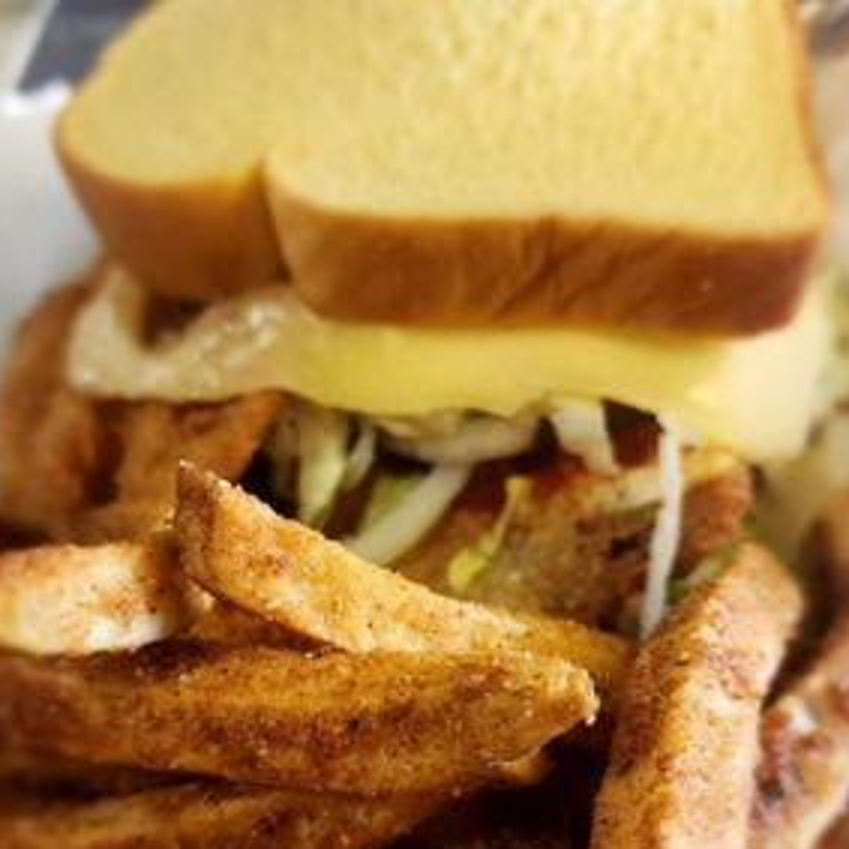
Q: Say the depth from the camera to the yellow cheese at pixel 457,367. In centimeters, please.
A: 32 centimeters
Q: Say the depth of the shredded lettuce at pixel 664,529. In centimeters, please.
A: 30 centimeters
